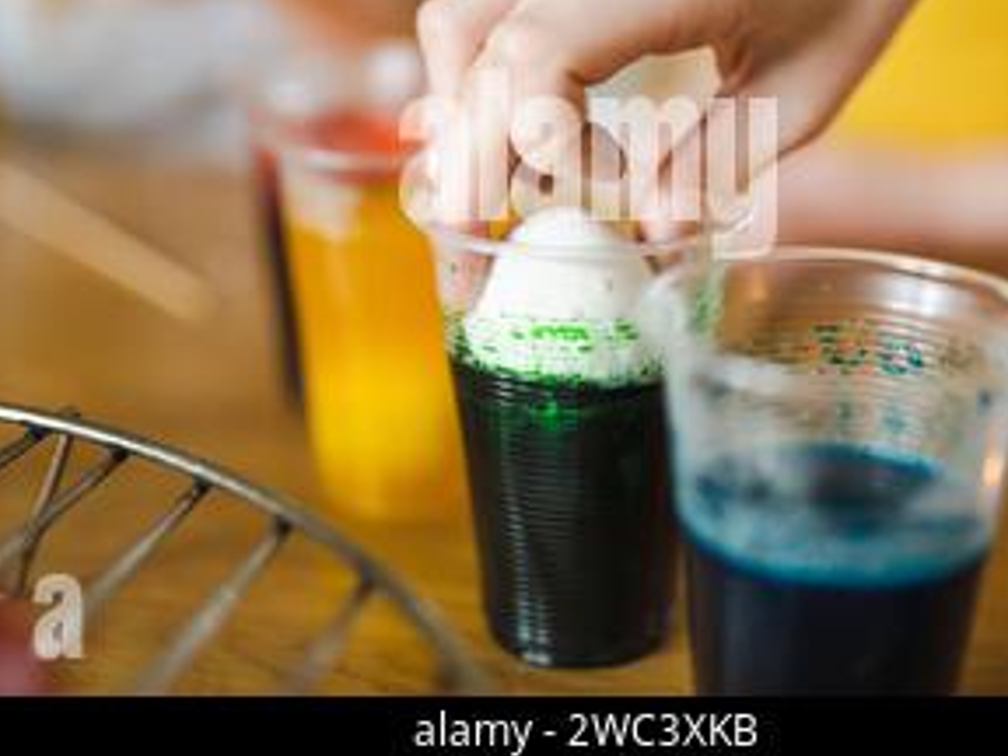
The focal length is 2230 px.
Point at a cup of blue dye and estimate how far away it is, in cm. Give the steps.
Location: (841, 460)
Opposite edges: (810, 694), (869, 253)
Span in pixels = √((869 - 810)² + (694 - 253)²) = 445 px
True span ≈ 8.8 cm
Distance = focal length × true span / span in pixels = 2230 × 8.8 / 445 = 44.1 cm
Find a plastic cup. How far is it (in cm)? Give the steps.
Location: (365, 306)
Opposite edges: (327, 75), (397, 519)
Span in pixels = √((397 - 327)² + (519 - 75)²) = 449 px
True span ≈ 11.6 cm
Distance = focal length × true span / span in pixels = 2230 × 11.6 / 449 = 57.6 cm
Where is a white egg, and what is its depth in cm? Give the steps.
Location: (561, 306)
Opposite edges: (467, 316), (642, 292)
Span in pixels = √((642 - 467)² + (316 - 292)²) = 177 px
True span ≈ 3.8 cm
Distance = focal length × true span / span in pixels = 2230 × 3.8 / 177 = 47.9 cm
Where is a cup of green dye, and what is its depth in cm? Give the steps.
Location: (561, 435)
Opposite edges: (540, 211), (589, 663)
Span in pixels = √((589 - 540)² + (663 - 211)²) = 455 px
True span ≈ 9.8 cm
Distance = focal length × true span / span in pixels = 2230 × 9.8 / 455 = 48.0 cm
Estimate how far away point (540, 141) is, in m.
0.47
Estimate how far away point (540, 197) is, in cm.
50.1
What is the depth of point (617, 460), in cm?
48.4
